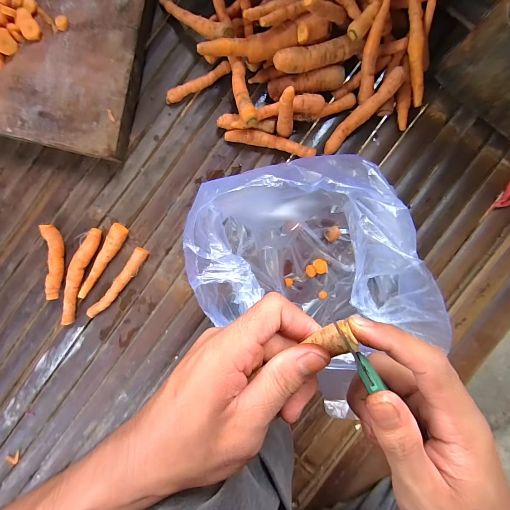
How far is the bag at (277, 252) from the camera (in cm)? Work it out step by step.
Endpoints: (256, 168), (352, 418)
True size: about 28.3 cm
Size in the image = sqrt((352 - 256)^2 + (418 - 168)^2) = 268 px
Focal length: about 290 px
Distance from the camera = focal length * true size / size in the image = 290 * 28.3 / 268 = 30.6 cm
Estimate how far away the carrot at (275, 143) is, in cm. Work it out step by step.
Endpoints: (225, 132), (316, 152)
True size: about 11.4 cm
Size in the image = sqrt((316 - 225)^2 + (152 - 132)^2) = 93 px
Distance from the camera = focal length * true size / size in the image = 290 * 11.4 / 93 = 35.5 cm
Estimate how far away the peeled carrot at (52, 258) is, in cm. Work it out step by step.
Endpoints: (50, 224), (57, 299)
True size: about 9.3 cm
Size in the image = sqrt((57 - 50)^2 + (299 - 224)^2) = 75 px
Distance from the camera = focal length * true size / size in the image = 290 * 9.3 / 75 = 36.0 cm
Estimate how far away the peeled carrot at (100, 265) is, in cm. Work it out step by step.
Endpoints: (120, 223), (83, 299)
True size: about 10.4 cm
Size in the image = sqrt((120 - 83)^2 + (299 - 223)^2) = 85 px
Distance from the camera = focal length * true size / size in the image = 290 * 10.4 / 85 = 35.5 cm
